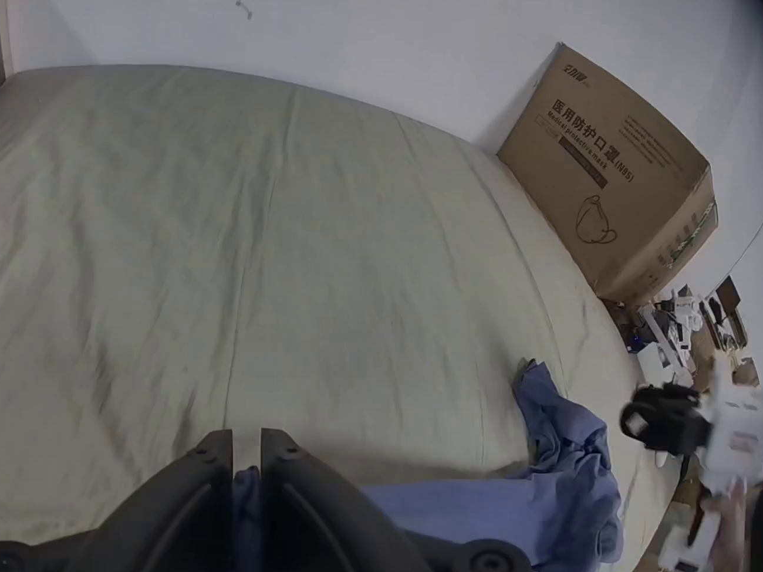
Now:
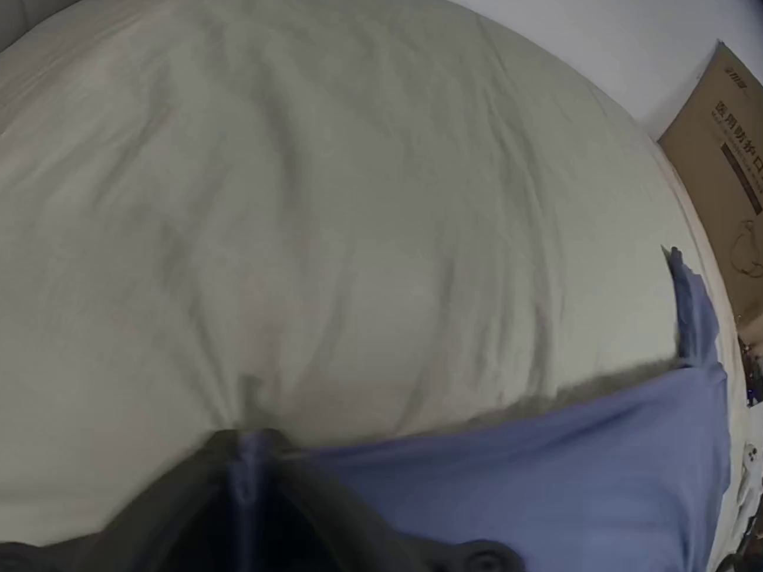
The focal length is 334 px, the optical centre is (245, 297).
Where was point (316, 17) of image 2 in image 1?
[130, 138]
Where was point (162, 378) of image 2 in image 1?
[19, 375]
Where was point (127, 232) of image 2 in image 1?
[3, 311]
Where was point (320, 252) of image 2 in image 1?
[89, 312]
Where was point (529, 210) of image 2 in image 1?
[240, 264]
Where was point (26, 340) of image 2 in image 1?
out of view
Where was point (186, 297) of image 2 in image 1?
[29, 339]
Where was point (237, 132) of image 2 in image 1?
[57, 249]
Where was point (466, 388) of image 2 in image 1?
[164, 370]
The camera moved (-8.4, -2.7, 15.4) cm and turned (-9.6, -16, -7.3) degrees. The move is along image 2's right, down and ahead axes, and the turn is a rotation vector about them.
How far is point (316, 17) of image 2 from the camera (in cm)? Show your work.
Match in image 1: (130, 138)
Lens distortion: too large to triangulate
Depth by eye ~ 25.8 cm
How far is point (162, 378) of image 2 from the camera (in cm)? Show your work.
Match in image 1: (19, 375)
Lens distortion: too large to triangulate
Depth by eye ~ 11.5 cm
